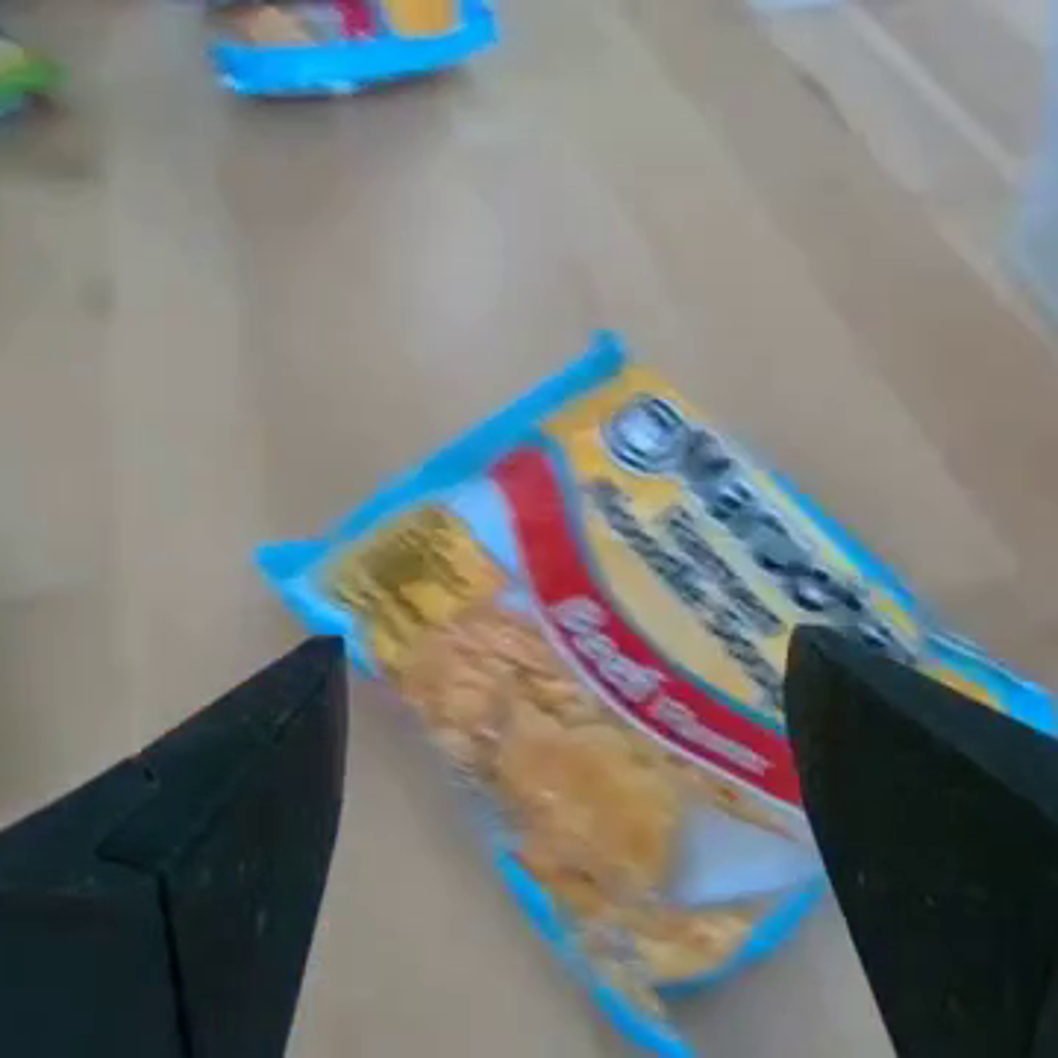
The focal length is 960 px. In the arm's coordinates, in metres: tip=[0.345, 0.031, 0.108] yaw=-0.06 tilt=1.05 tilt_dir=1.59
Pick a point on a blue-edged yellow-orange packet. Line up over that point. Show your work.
Blue-edged yellow-orange packet: pixel (662, 677)
Spot straight below the gripper: (592, 923)
Offset right in the picture ≈ 0.018 m
Offset up in the picture ≈ 0.048 m
Picture right, in the arm's axes = (cos(yaw), sin(yaw)) = (cos(-0.06), sin(-0.06)) = (0.998, -0.060)
Picture up, in the arm's axes = (-sin(yaw), cos(yaw)) = (0.060, 0.998)
Move = offset right × picture right + offset up × picture up = 0.018 × (0.998, -0.060) + 0.048 × (0.060, 0.998) = (0.021, 0.047) m
New position = tip + move = (0.345, 0.031) + (0.021, 0.047) = (0.366, 0.078) m
Length of the move = √(0.021² + 0.047²) = 0.051 m
Already lined up (within 0.02 m)? 0.051 ≥ 0.02, so no
